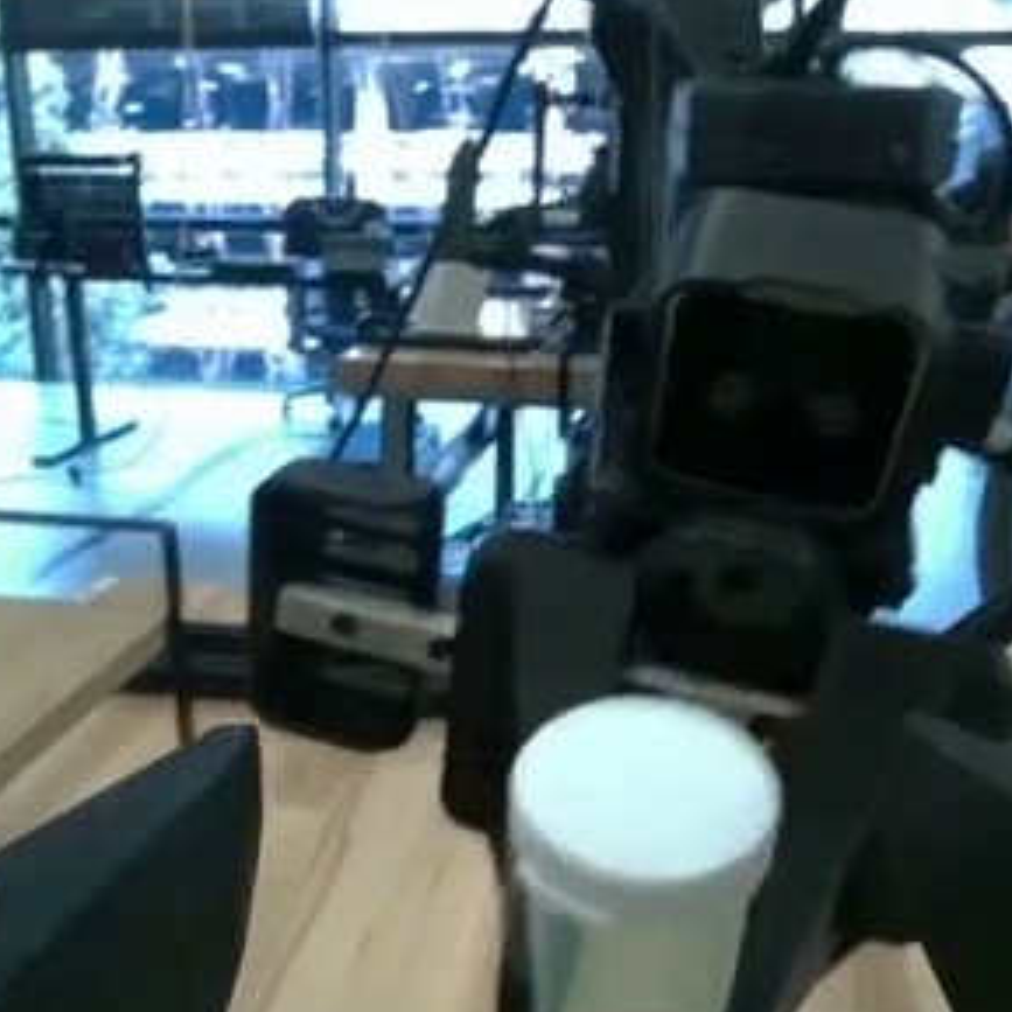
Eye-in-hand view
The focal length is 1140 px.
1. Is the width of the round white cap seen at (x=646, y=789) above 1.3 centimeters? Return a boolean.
true
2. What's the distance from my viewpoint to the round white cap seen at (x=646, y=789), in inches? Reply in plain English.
Seen from the camera, the round white cap seen at (x=646, y=789) lies at a depth of 4.4 inches.
